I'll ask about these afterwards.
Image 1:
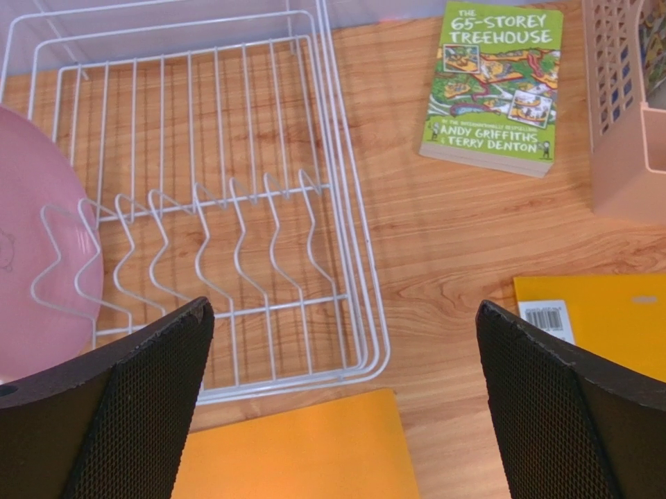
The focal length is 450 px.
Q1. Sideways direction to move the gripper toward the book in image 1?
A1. Right

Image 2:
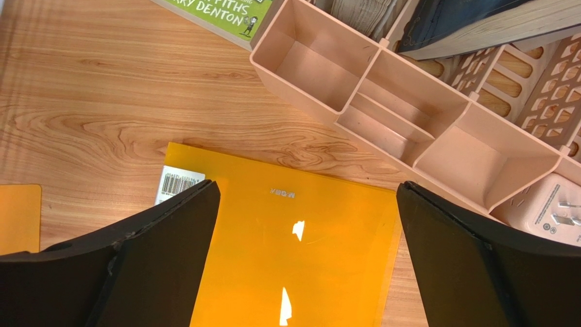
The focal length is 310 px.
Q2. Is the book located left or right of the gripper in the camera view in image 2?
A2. Right

